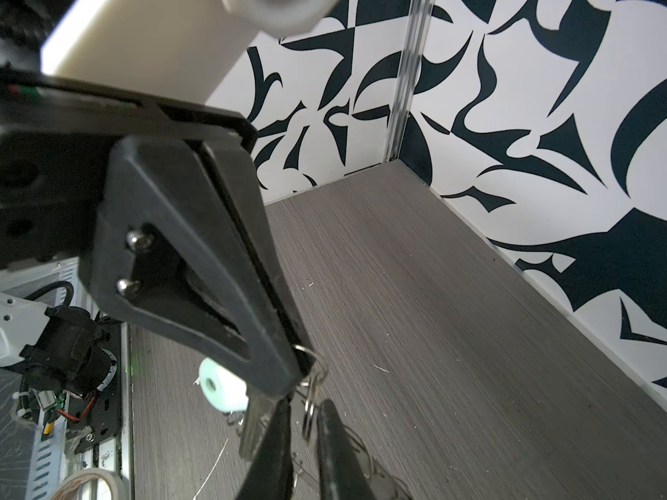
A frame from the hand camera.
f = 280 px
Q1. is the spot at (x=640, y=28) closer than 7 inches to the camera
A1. nope

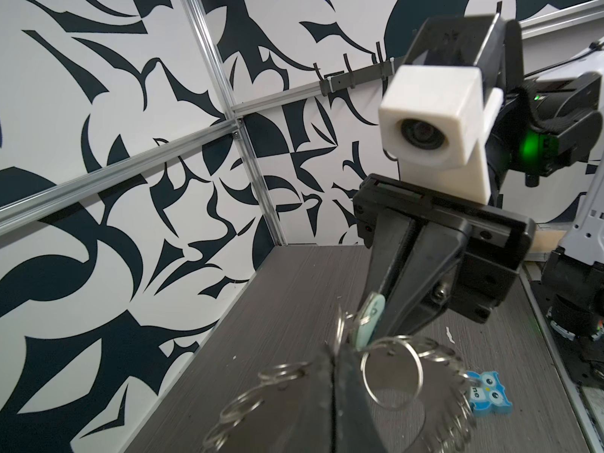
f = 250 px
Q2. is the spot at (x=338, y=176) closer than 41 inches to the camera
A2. yep

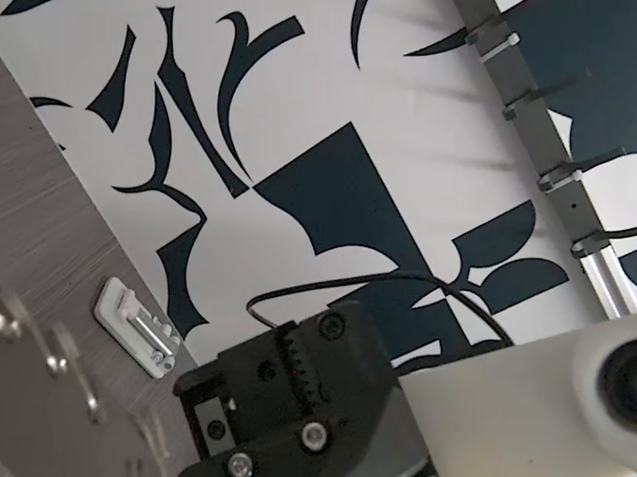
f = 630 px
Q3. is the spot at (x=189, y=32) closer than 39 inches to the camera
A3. yep

